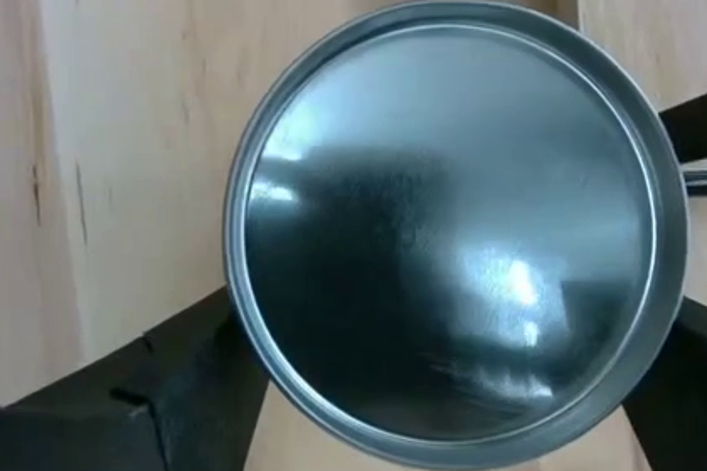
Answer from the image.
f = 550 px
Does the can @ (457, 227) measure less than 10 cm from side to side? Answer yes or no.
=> Yes
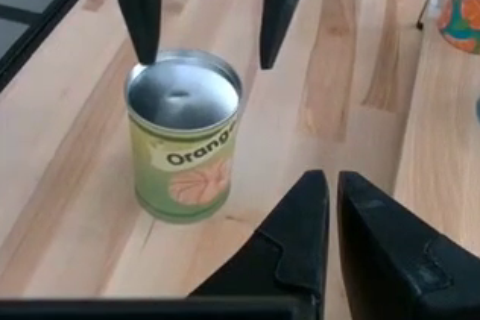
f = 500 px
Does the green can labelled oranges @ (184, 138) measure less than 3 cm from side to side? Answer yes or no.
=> No
